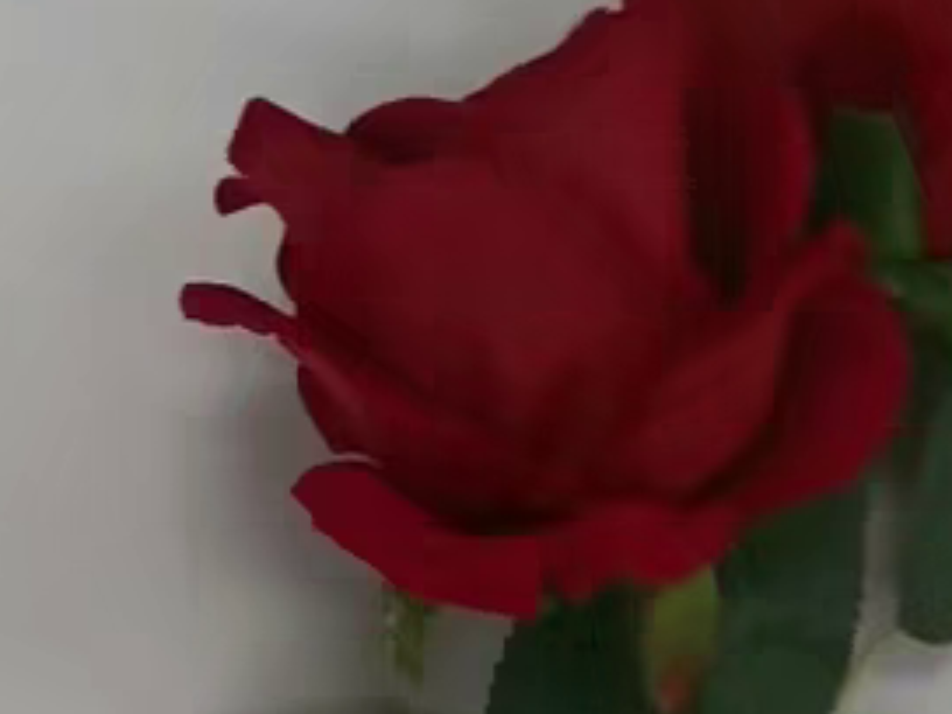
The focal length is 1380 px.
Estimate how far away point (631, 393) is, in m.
0.15
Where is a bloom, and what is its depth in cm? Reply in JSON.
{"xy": [565, 323], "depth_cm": 15.1}
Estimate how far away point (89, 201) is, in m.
0.22
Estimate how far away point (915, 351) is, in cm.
22.8
